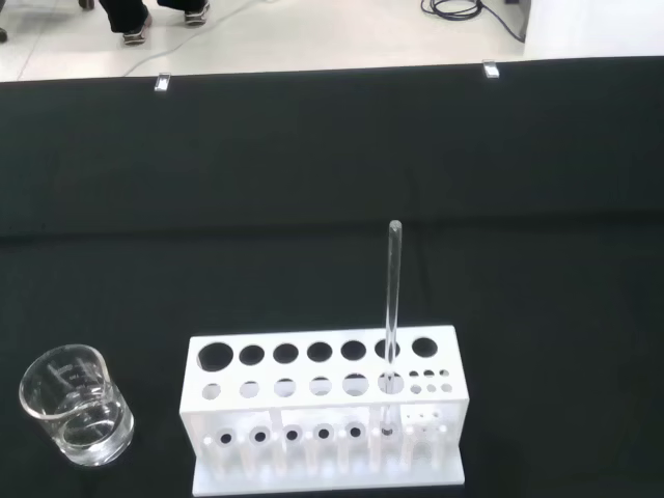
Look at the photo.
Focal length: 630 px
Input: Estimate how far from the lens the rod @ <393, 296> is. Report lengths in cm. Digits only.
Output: 44.7
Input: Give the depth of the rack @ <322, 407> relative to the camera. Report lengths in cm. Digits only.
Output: 50.0
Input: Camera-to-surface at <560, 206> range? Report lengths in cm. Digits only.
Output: 76.9
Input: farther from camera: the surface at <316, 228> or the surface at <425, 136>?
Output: surface at <425, 136>
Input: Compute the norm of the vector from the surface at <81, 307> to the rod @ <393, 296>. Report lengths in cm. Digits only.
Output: 38.9
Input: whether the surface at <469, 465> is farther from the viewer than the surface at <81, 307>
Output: Nope.
